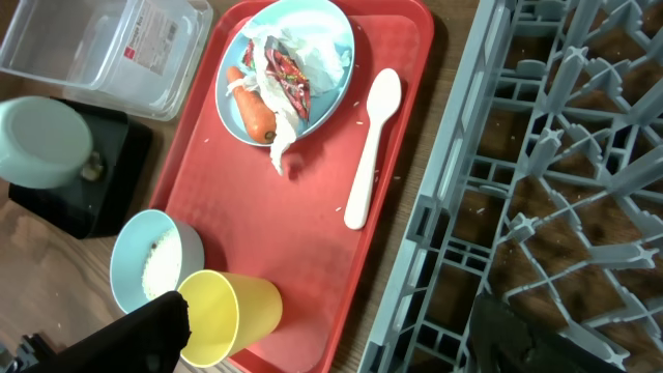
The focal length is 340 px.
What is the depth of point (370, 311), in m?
0.30
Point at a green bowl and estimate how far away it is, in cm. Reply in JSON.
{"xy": [41, 140], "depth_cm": 39.8}
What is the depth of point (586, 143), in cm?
24.0
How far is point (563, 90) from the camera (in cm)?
22.7
